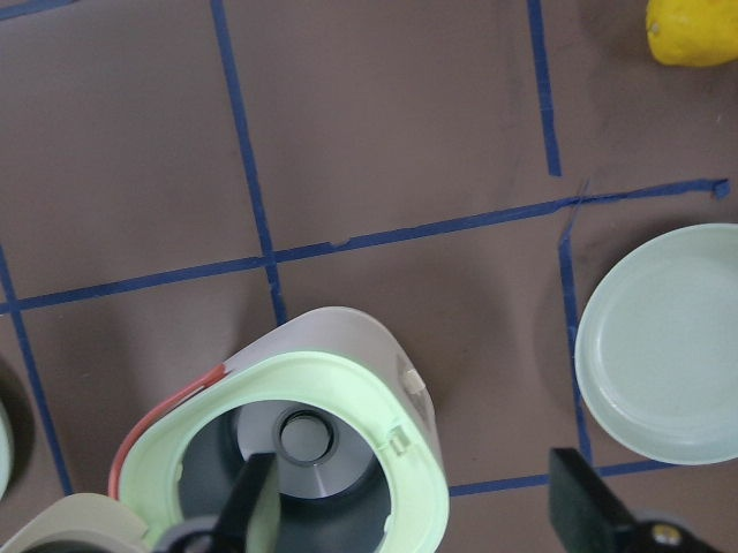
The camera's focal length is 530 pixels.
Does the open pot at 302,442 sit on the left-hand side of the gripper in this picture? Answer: Yep
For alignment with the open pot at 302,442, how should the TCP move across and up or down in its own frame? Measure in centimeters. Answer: Shift 6.8 cm left and 9.8 cm down.
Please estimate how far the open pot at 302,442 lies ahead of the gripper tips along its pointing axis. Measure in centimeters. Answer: Still 25.6 cm.
